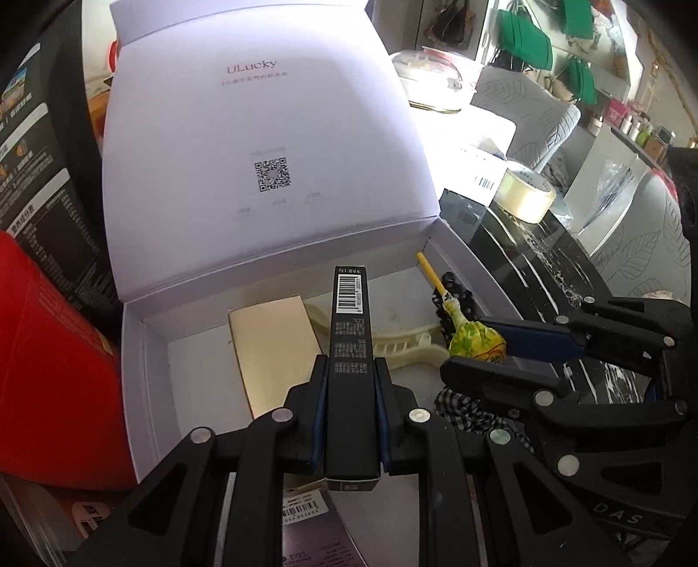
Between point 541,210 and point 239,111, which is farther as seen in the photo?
point 541,210

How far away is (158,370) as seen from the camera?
0.447ft

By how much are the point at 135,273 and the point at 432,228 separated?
20.2cm

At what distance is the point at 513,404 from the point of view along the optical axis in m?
0.075

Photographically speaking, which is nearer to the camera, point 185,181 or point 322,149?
point 185,181

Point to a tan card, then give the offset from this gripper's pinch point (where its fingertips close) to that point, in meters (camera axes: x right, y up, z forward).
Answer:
[275,349], offset (-0.034, 0.009, -0.008)

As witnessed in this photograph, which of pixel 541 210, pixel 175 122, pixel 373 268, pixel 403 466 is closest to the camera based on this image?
pixel 403 466

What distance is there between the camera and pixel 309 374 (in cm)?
11.8

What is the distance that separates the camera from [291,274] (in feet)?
0.545

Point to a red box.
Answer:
(56, 371)

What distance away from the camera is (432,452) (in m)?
0.061

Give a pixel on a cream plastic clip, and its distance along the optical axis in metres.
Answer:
[406, 349], 0.160 metres

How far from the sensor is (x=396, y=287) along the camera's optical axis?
0.208m

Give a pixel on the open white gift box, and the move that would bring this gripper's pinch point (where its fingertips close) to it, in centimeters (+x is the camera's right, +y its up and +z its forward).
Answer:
[144,371], offset (-11.8, -1.0, -1.3)

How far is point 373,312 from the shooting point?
0.637ft

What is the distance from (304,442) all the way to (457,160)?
32.6 cm

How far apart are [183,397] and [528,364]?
0.717 ft

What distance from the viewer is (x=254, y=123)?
0.430 ft

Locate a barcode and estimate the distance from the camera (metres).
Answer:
(349,294), 0.129 metres

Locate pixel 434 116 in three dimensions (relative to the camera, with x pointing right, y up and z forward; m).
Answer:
(0.073, 0.149, 0.179)

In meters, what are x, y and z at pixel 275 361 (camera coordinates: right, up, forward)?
(-0.034, -0.031, 0.120)

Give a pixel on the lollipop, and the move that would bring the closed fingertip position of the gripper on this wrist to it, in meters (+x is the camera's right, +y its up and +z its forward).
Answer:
(478, 343), offset (0.057, 0.014, -0.025)

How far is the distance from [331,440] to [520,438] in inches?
5.02
